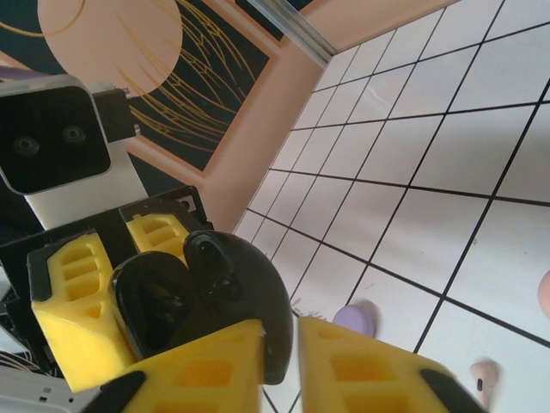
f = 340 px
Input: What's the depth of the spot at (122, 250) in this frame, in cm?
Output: 15.8 centimeters
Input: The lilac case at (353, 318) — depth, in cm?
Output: 34.0 centimeters
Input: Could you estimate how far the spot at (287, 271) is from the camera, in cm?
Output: 51.0 centimeters
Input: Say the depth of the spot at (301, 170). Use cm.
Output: 63.0 centimeters
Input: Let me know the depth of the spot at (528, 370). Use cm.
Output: 22.5 centimeters
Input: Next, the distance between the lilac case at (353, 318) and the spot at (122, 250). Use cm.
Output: 25.3 centimeters
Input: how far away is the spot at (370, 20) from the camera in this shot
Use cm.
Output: 66.4 centimeters
